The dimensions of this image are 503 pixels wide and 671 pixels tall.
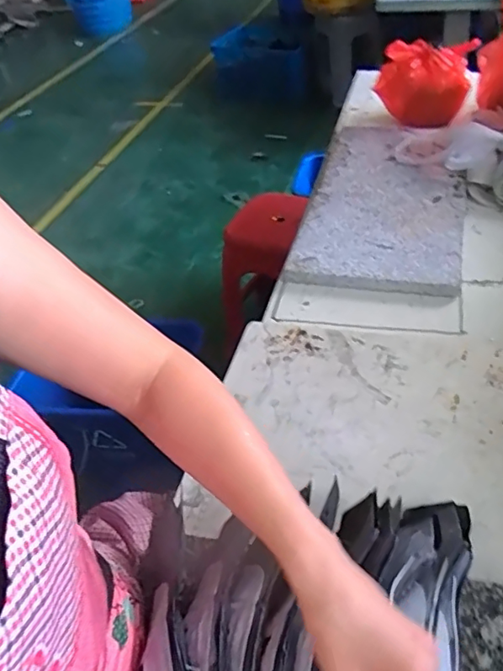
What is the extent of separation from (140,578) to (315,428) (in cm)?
25.3

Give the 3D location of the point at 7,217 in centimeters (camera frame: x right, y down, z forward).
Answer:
(-13.2, -6.4, 32.7)

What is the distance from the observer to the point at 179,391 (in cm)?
39.5

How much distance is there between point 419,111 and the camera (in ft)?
4.24

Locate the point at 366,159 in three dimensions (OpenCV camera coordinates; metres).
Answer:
(0.261, -0.385, 1.156)

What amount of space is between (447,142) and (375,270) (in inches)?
18.09

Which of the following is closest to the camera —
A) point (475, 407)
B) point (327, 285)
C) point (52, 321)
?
point (52, 321)

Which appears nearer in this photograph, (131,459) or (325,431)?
(325,431)

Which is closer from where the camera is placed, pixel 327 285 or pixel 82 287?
pixel 82 287

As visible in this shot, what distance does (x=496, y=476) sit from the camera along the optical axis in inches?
21.60

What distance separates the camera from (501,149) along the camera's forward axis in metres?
0.99

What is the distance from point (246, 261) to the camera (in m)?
1.53

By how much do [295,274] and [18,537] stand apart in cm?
71.8

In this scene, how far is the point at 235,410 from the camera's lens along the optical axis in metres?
0.40

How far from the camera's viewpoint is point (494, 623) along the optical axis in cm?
42.7

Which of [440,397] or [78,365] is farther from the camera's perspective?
[440,397]

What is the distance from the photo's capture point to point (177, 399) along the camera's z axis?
393 mm

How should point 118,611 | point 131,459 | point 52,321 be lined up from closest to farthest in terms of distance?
1. point 52,321
2. point 118,611
3. point 131,459

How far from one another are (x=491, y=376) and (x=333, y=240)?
1.341ft

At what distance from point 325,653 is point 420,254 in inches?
28.00

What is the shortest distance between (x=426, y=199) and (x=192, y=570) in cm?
79.6

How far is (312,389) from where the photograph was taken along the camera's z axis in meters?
0.69

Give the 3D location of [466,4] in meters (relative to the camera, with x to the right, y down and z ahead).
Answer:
(0.897, -1.356, 2.133)
